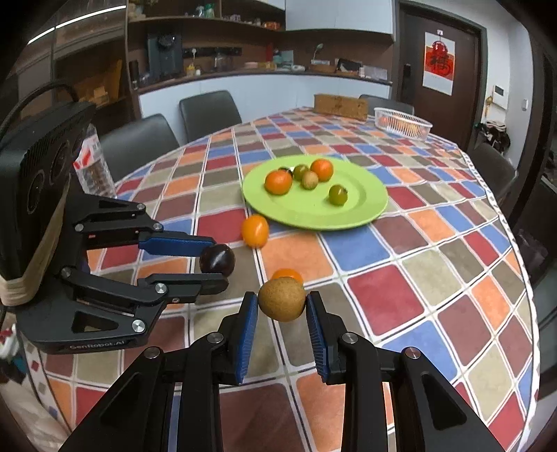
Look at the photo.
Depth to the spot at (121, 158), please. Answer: 0.662m.
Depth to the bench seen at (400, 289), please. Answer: 0.195m.
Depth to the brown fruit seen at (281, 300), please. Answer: 0.115m.
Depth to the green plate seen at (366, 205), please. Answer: 0.278m.
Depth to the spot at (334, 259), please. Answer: 0.227m.
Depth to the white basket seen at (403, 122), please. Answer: 0.632m.
